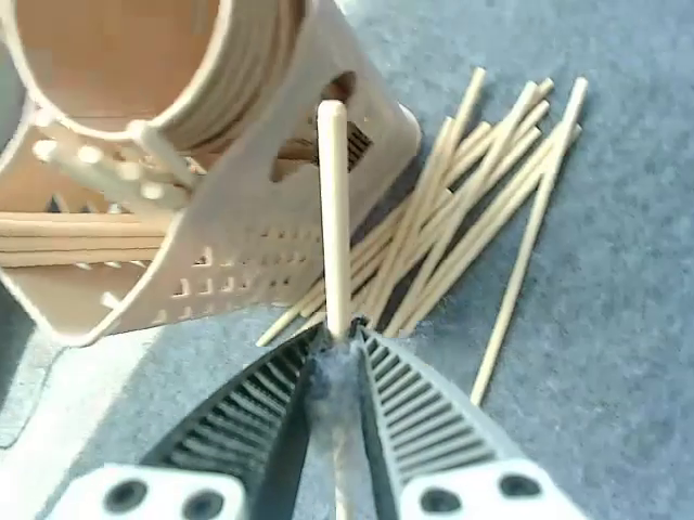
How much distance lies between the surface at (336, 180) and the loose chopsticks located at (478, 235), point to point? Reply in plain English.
Around 6.8 in.
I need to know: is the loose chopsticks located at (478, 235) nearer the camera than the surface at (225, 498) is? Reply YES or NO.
NO
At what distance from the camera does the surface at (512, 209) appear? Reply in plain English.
Approximately 10.4 in.
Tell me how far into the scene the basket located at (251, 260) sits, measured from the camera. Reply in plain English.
Close to 8.5 in.
